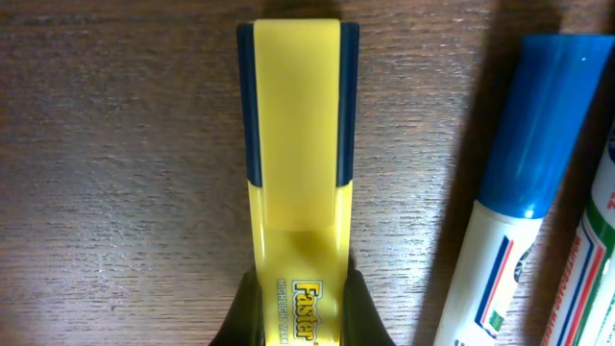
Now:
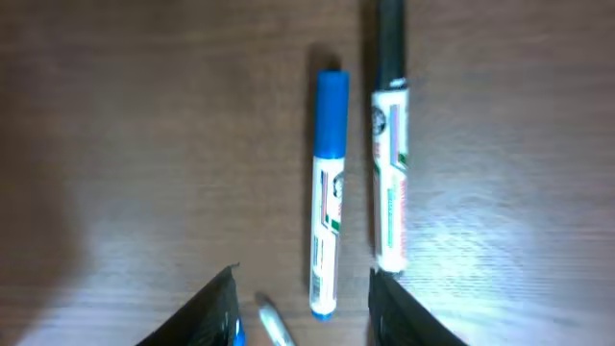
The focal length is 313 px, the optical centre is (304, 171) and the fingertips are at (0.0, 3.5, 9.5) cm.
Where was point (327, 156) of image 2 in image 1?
[519, 211]
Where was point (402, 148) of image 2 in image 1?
out of view
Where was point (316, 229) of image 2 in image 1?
[462, 327]
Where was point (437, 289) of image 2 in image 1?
out of view
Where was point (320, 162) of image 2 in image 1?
[504, 223]
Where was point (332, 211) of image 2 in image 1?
[499, 303]
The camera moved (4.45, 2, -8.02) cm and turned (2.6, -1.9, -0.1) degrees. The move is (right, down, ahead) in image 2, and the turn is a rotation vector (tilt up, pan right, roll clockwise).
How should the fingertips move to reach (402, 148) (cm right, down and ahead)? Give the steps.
Same point in image 1: out of view, so can't triangulate
Estimated depth: about 14.2 cm
Right of the camera = (x - centre x) * depth / focal length = (402 - 304) * 14.2 / 313 = 4.4 cm
Down from the camera = (y - centre y) * depth / focal length = (148 - 171) * 14.2 / 313 = -1.0 cm
Offset = (right, down, depth) - fingertips = (4.4, -1.0, 14.2) - (0.0, 3.5, 9.5) = (4.4, -4.5, 4.7) cm
Between the fingers? no
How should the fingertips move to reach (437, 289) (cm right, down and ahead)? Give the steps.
Same point in image 1: out of view, so can't triangulate
Estimated depth: about 18.8 cm
Right of the camera = (x - centre x) * depth / focal length = (437 - 304) * 18.8 / 313 = 8.0 cm
Down from the camera = (y - centre y) * depth / focal length = (289 - 171) * 18.8 / 313 = 7.1 cm
Offset = (right, down, depth) - fingertips = (8.0, 7.1, 18.8) - (0.0, 3.5, 9.5) = (8.0, 3.6, 9.3) cm
Between the fingers? no
